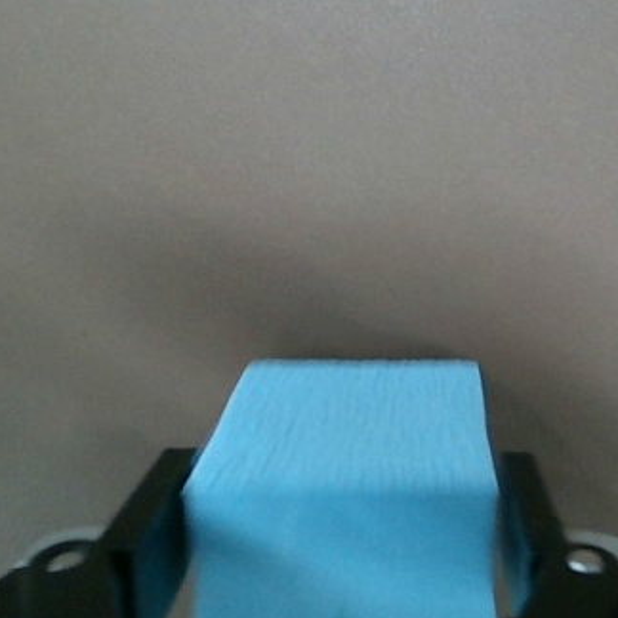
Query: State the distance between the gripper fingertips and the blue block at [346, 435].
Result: Close to 2.1 cm.
